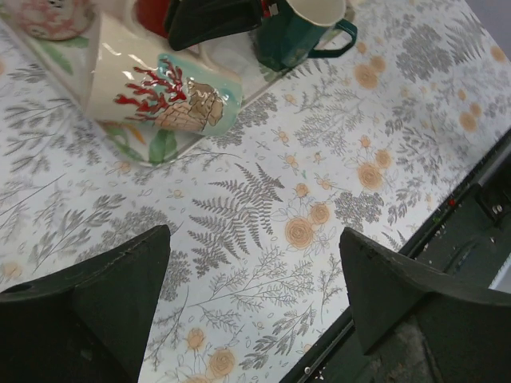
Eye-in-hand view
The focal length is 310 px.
<question>Quick check: is the hand left or right of the handle located at (345, 25) in the frame?</question>
<answer>left</answer>
<question>With fingertips that can travel 60 cm in a straight line, would the gripper manage to reach the mug located at (288, 36)? Return a boolean.</question>
<answer>true</answer>
<question>Looking at this wrist camera image, in which direction, left or right, would the leaf-print tray located at (65, 59) have to be shifted to sit in line with the gripper?</question>
<answer>right</answer>
